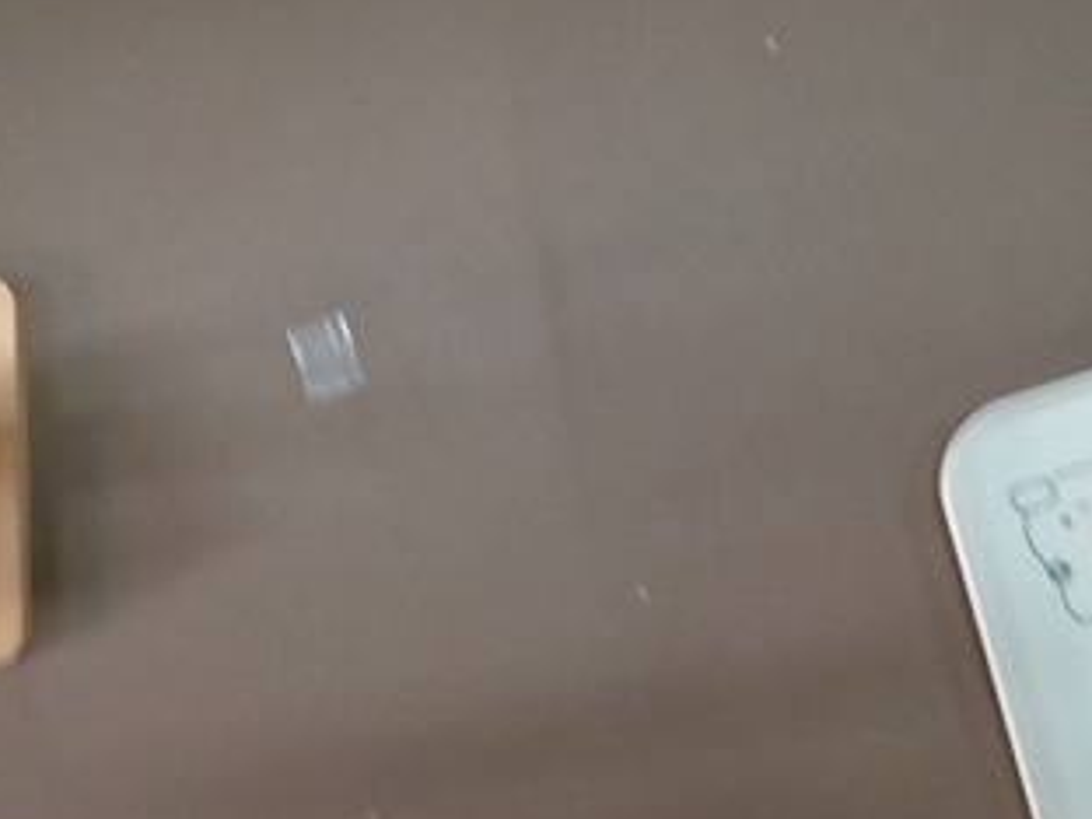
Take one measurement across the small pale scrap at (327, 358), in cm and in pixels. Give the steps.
Physical size ≈ 3.4 cm
Edges: (314, 318), (341, 398)
Size in pixels = √((341 − 314)² + (398 − 318)²) = 84 px
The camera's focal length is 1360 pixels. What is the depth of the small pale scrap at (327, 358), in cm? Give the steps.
Depth = focal length × physical size ÷ size in pixels = 1360 × 3.4 ÷ 84 = 55.0 cm
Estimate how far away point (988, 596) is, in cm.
54.9
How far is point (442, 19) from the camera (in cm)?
54.1
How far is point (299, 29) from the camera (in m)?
0.543
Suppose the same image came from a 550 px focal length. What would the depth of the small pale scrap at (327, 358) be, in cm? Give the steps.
Depth = focal length × physical size ÷ size in pixels = 550 × 3.4 ÷ 84 = 22.3 cm
